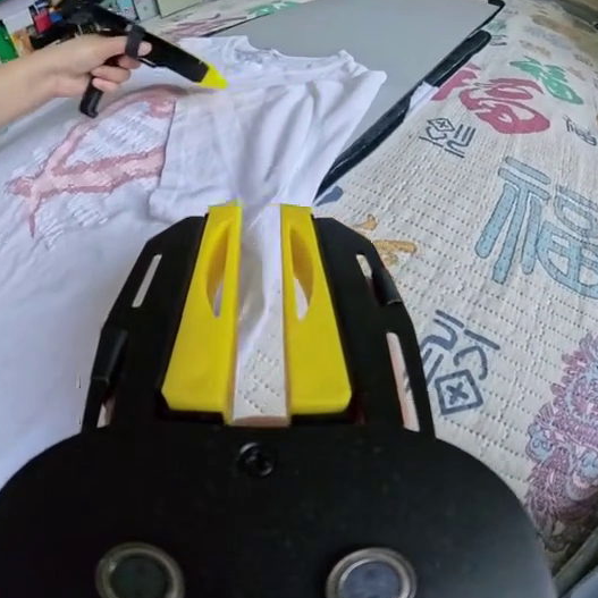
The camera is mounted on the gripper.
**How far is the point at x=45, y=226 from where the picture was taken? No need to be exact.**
0.37 m

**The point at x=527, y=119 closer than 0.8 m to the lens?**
yes

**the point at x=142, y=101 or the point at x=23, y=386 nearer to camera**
the point at x=23, y=386

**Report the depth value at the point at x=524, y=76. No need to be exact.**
0.57 m

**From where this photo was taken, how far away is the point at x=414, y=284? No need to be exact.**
0.33 m

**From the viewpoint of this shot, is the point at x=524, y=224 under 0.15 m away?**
no

